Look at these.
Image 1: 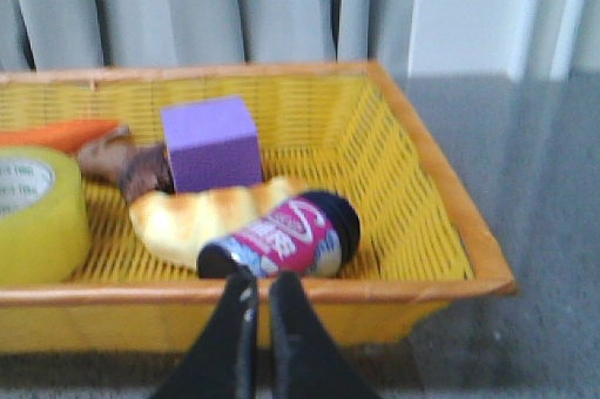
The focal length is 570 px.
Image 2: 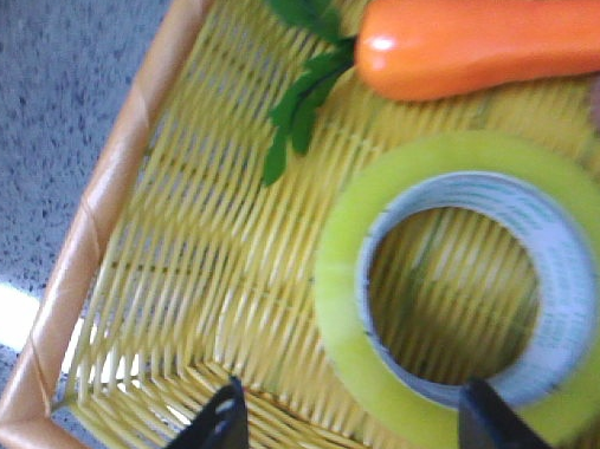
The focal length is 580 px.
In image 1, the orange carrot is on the left.
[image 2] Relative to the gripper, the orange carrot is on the right.
